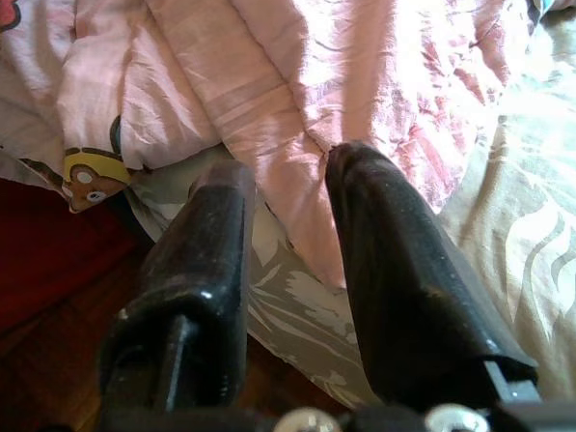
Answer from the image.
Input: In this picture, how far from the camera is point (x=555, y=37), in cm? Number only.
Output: 35.5
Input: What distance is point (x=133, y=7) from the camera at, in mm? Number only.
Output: 285
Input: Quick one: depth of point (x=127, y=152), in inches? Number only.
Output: 10.5
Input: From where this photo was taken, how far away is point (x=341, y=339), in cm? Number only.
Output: 30.3
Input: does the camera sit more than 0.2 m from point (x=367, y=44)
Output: Yep.
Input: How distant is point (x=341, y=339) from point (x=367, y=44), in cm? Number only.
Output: 21.9
